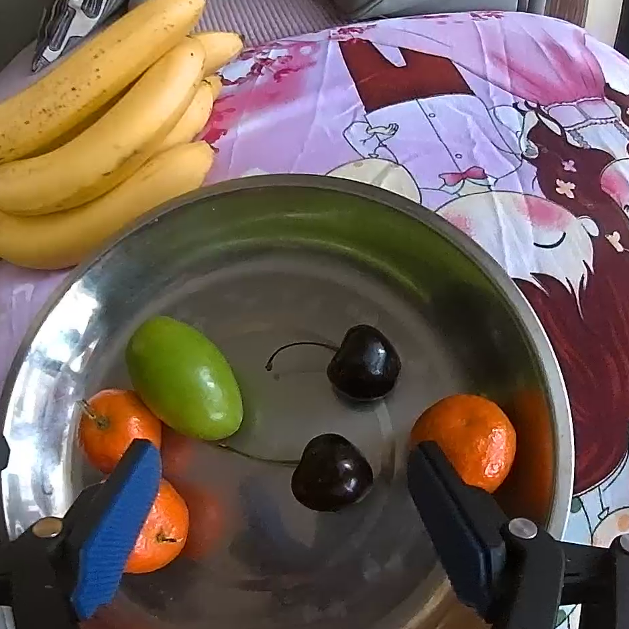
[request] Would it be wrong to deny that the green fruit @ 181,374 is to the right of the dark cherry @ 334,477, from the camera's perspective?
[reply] no
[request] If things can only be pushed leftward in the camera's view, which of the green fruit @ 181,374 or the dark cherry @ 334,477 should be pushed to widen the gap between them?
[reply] the green fruit
